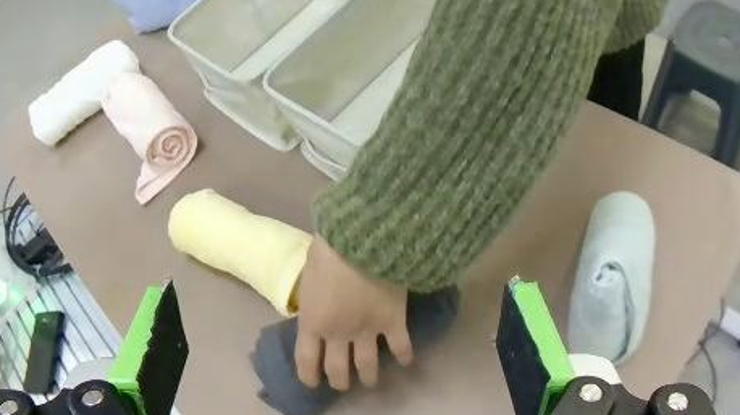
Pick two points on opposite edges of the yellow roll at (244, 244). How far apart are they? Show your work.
Actual span ≈ 7.4 cm
Edges: (227, 272), (262, 216)
Span in the image = √((262 − 227)² + (272 − 216)²) = 66 px
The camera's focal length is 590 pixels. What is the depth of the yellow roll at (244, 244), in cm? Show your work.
Depth = focal length × actual span / span in the image = 590 × 7.4 / 66 = 66.2 cm
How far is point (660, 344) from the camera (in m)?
0.485
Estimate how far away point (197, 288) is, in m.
0.697
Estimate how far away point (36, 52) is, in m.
3.019
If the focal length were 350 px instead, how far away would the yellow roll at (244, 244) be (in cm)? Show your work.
Depth = focal length × actual span / span in the image = 350 × 7.4 / 66 = 39.2 cm
